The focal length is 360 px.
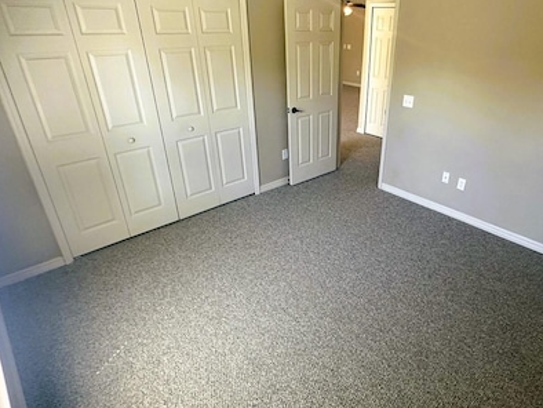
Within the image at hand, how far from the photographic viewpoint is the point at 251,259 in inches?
118

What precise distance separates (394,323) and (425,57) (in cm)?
240

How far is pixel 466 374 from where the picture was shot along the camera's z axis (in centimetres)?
186

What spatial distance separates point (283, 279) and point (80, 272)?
1.55 m

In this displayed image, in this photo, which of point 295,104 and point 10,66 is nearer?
point 10,66

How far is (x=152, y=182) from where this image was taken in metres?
3.37

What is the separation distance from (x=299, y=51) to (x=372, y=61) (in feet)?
6.75

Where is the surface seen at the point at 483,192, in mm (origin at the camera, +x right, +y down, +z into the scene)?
(1985, -110, 3034)

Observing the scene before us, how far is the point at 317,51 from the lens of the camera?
3.74 meters

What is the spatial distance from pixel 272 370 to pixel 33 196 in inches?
83.0

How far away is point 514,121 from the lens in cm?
264

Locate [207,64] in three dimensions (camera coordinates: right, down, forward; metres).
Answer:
(-0.53, -1.24, 3.27)

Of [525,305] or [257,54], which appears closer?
[525,305]

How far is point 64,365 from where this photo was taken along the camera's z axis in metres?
2.25

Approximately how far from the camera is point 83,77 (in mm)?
2798

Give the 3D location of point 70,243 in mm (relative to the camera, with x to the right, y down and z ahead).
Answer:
(-1509, 298, 3127)

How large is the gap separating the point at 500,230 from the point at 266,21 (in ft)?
9.72

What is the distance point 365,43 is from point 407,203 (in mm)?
2783

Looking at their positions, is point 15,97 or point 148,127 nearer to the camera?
point 15,97

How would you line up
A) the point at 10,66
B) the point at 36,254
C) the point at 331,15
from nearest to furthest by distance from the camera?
the point at 10,66
the point at 36,254
the point at 331,15

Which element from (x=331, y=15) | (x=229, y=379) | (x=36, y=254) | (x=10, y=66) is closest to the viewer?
(x=229, y=379)

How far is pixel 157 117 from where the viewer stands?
3199 mm

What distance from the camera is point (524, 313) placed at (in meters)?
2.17
